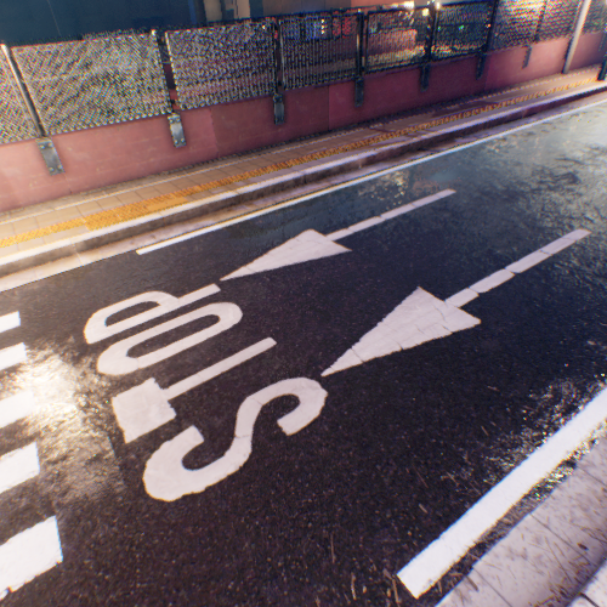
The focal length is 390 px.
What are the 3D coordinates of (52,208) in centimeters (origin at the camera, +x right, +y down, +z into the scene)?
(-442, -166, 669)

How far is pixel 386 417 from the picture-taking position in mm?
3088

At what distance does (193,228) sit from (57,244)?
6.44 feet

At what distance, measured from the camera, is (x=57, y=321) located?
4.33 meters

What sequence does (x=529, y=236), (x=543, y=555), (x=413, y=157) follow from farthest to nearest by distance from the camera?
(x=413, y=157)
(x=529, y=236)
(x=543, y=555)

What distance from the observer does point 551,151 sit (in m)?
8.36

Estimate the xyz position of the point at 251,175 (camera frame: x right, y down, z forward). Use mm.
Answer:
(-1012, -2436, 7538)

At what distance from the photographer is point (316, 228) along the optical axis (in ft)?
19.6

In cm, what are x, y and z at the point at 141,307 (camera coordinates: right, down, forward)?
(-192, 6, 448)

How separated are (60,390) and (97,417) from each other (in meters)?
0.59

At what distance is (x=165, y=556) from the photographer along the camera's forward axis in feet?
7.47

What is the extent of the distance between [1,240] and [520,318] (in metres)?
7.05

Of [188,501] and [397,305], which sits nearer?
[188,501]

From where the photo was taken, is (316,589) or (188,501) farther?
(188,501)

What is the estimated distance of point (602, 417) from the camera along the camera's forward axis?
303 cm

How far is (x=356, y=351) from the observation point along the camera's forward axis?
372 cm

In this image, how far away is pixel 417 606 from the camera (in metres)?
2.06

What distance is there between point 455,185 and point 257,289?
14.7 ft

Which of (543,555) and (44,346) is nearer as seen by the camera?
(543,555)

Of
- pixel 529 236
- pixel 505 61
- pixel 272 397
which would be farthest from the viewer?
pixel 505 61

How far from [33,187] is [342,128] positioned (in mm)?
7013

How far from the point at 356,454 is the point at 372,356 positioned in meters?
1.07

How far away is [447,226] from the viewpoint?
581cm
